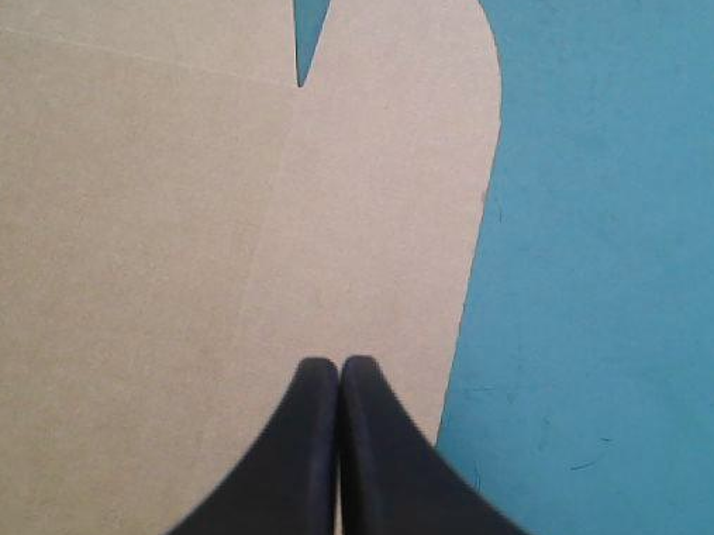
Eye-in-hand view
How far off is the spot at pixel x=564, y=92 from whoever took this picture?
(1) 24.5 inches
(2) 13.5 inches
(2) 13.5 inches
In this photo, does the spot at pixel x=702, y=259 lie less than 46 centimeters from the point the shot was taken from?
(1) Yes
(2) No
(1) Yes
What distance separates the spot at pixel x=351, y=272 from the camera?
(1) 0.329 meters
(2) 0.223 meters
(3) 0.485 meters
(1) 0.329 meters
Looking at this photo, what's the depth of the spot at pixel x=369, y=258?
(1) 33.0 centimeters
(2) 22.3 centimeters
(1) 33.0 centimeters
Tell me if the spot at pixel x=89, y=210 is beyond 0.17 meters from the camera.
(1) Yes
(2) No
(1) Yes
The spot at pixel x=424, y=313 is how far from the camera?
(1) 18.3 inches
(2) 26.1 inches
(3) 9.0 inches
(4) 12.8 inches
(4) 12.8 inches
